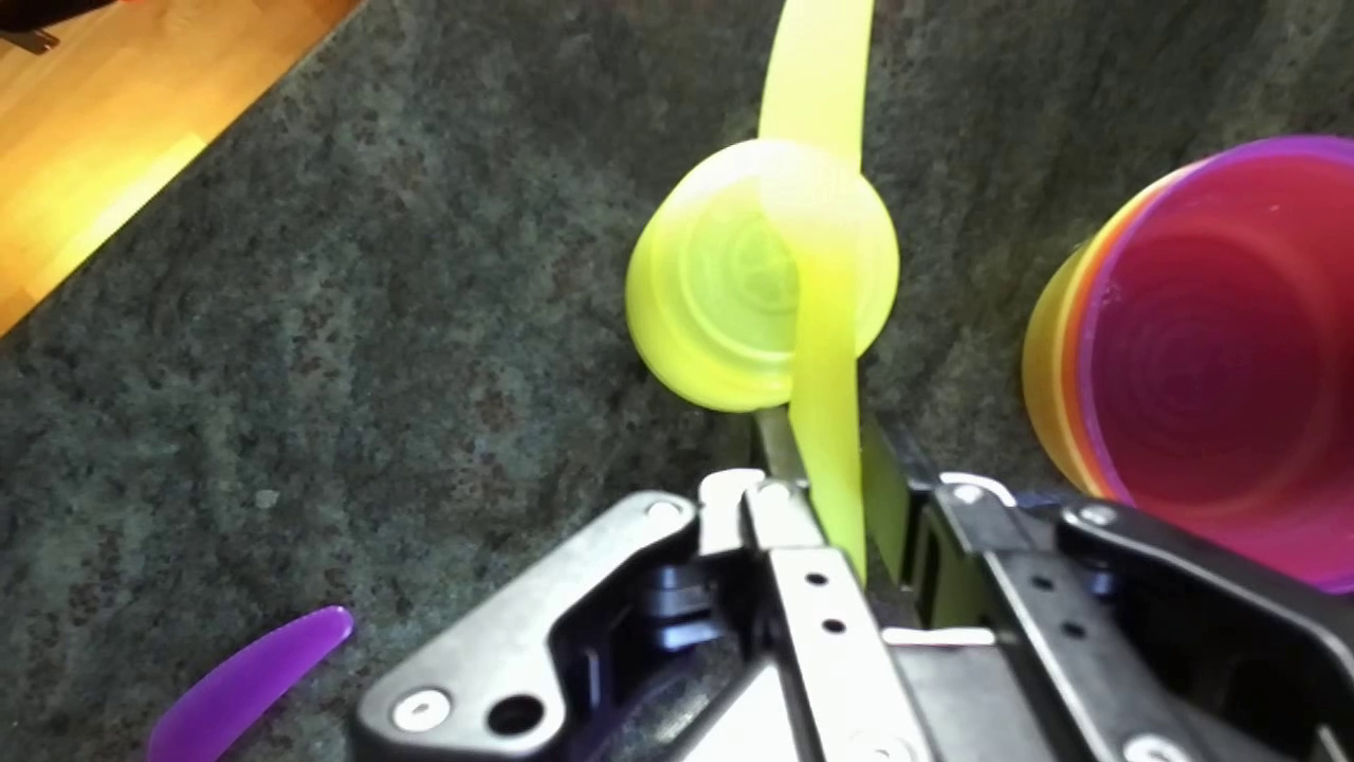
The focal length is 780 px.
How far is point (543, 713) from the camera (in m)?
0.085
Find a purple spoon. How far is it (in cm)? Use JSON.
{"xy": [243, 678], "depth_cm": 25.0}
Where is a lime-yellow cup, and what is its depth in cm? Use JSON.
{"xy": [755, 272], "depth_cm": 17.5}
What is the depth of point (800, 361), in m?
0.173
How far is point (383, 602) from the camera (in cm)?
25.4
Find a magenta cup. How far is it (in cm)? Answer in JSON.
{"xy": [1238, 361], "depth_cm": 24.8}
